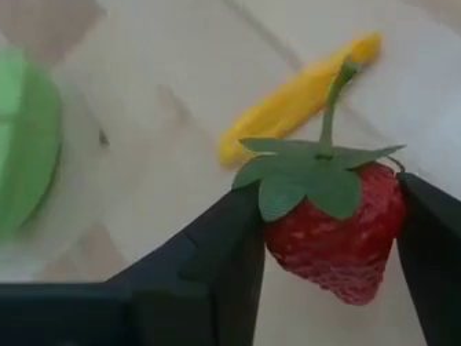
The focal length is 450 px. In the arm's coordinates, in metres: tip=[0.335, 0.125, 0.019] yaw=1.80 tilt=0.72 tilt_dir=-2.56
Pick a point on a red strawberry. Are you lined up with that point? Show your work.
Red strawberry: at (330, 196)
Going straight down, the gripper lands at: (332, 191)
Offset right in the picture: about 0.003 m
Offset up in the picture: about -0.004 m
Picture right, in the arm's axes = (cos(yaw), sin(yaw)) = (cos(1.80), sin(1.80)) = (-0.227, 0.974)
Picture up, in the arm's axes = (-sin(yaw), cos(yaw)) = (-0.974, -0.227)
Move = offset right * picture right + offset up * picture up = 0.003 * (-0.227, 0.974) + (-0.004) * (-0.974, -0.227) = (0.003, 0.004) m
Target = tip + move = (0.335, 0.125) + (0.003, 0.004) = (0.338, 0.129) m
Distance to move = sqrt(0.003^2 + 0.004^2) = 0.005 m
Lined up (within 0.02 m)? 0.005 < 0.02, so yes
